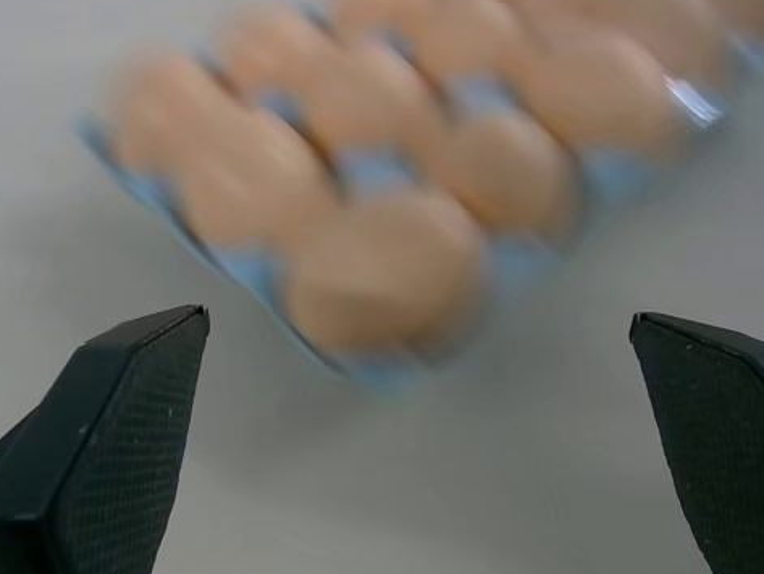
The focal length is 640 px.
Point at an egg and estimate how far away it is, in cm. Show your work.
Location: (382, 278)
Opposite edges: (282, 286), (481, 259)
Span in pixels = sqrt((481 - 282)^2 + (286 - 259)^2) = 201 px
Physical span: about 5.0 cm
Distance = focal length * physical span / span in pixels = 640 * 5.0 / 201 = 15.9 cm
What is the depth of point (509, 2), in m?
0.214
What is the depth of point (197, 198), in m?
0.168
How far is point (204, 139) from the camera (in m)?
0.172
